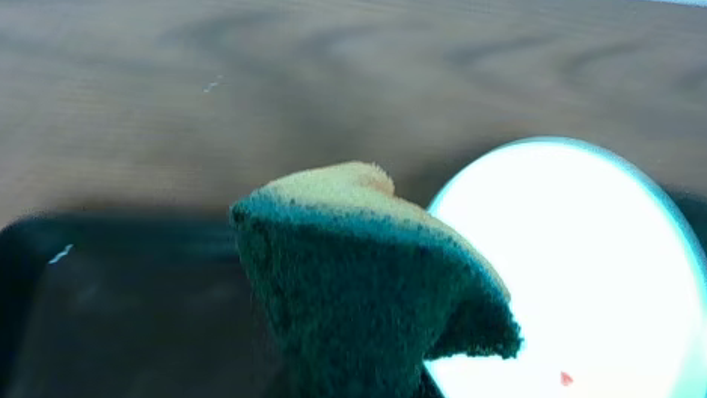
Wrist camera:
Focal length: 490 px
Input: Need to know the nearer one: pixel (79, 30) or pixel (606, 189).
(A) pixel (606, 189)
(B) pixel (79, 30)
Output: A
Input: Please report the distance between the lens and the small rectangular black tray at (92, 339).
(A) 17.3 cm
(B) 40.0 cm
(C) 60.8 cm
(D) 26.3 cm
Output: D
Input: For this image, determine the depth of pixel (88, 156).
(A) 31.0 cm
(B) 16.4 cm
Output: A
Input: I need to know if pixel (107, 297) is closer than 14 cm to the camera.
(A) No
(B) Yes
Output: A
